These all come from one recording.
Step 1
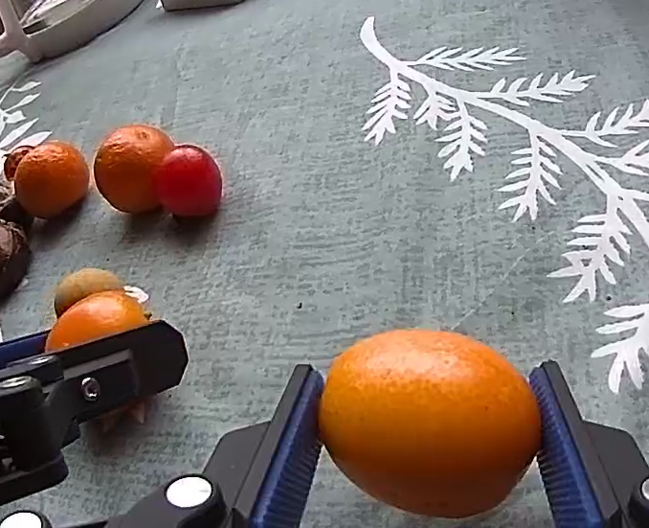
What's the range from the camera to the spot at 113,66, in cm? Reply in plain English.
It's 38.0 centimetres away.

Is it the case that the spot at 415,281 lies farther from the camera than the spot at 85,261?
no

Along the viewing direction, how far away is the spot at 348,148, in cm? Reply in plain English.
Close to 23.7 centimetres.

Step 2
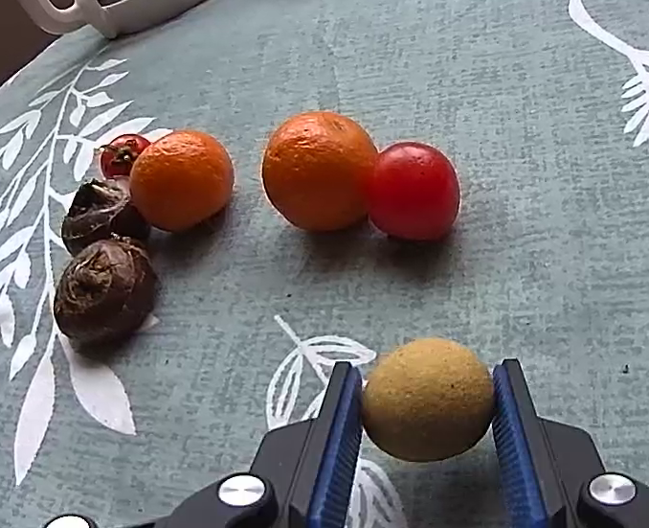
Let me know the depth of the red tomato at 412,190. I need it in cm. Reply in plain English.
16.3 centimetres.

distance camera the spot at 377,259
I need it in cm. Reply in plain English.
18.0 centimetres or so.

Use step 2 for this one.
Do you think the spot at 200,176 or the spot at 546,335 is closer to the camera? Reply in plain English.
It's the spot at 546,335.

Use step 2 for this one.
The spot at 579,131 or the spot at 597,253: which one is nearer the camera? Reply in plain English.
I'd say the spot at 597,253.

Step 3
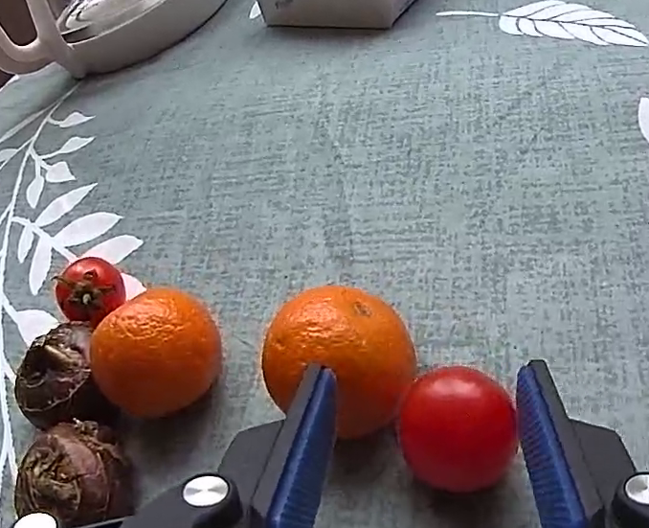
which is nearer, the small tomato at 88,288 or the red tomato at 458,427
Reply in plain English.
The red tomato is in front.

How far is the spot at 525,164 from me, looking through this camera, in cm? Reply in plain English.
The spot at 525,164 sits about 18.9 centimetres away.

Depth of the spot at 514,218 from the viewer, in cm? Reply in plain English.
It's 17.8 centimetres away.

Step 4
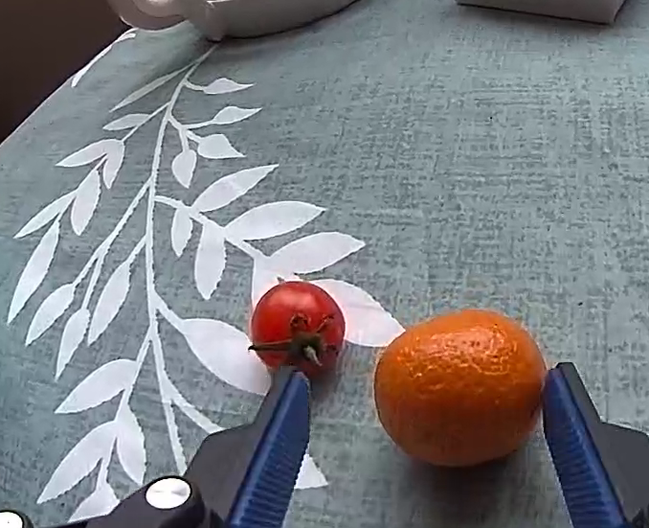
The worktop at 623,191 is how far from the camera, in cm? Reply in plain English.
It's about 16.9 centimetres away.

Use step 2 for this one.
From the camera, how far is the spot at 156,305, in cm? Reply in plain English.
I'd estimate 20.5 centimetres.

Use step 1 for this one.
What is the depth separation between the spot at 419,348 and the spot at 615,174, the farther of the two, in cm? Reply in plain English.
Approximately 7.3 centimetres.

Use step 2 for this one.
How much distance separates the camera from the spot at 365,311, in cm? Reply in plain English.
It's roughly 16.8 centimetres from the lens.

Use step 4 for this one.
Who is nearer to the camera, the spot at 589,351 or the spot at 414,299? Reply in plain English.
The spot at 589,351 is closer to the camera.

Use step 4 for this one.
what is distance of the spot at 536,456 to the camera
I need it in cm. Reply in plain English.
The camera is 13.1 centimetres from the spot at 536,456.

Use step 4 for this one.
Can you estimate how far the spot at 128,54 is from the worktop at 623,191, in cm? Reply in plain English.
Around 33.6 centimetres.

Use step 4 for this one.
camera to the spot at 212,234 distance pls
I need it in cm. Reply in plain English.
Close to 22.2 centimetres.

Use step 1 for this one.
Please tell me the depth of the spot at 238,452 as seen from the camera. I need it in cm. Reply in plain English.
9.2 centimetres.

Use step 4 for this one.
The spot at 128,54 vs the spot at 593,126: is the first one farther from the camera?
yes

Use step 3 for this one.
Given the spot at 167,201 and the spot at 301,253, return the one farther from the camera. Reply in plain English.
the spot at 167,201

